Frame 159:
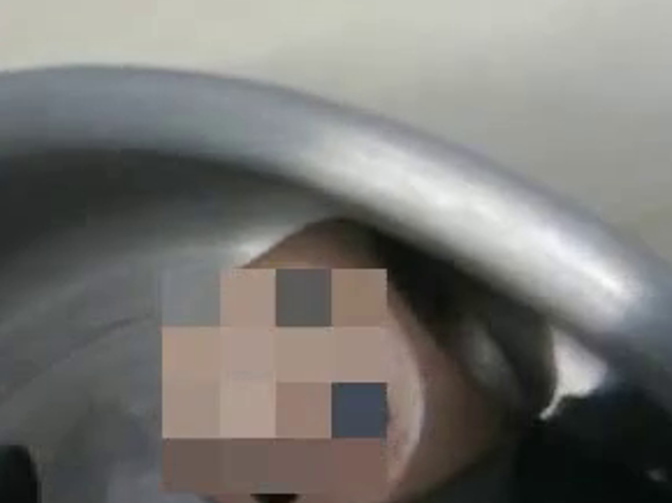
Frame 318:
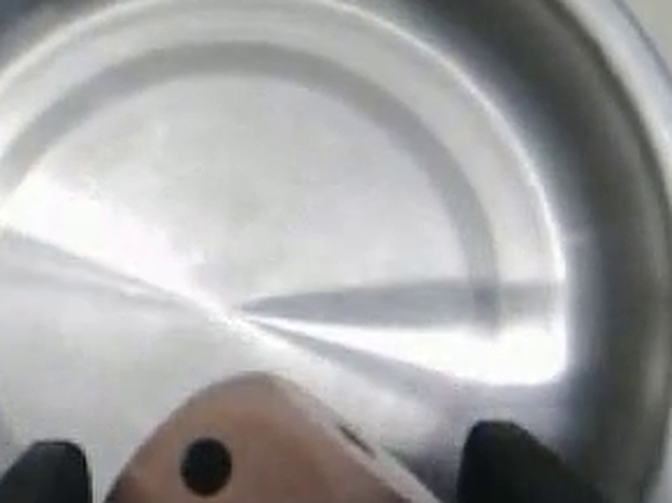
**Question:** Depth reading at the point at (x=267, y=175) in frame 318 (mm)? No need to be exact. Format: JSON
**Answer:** {"estimate_mm": 238}

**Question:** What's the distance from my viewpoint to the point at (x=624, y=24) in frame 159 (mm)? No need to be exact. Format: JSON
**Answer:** {"estimate_mm": 131}

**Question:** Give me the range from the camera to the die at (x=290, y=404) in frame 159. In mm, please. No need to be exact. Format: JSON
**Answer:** {"estimate_mm": 111}

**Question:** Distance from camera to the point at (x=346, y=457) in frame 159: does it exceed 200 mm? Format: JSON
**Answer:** {"estimate": false}

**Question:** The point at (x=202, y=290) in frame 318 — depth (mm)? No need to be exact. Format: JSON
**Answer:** {"estimate_mm": 238}

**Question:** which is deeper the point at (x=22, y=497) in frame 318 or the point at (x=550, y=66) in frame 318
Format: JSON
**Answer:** {"estimate": "point at (x=550, y=66) in frame 318"}

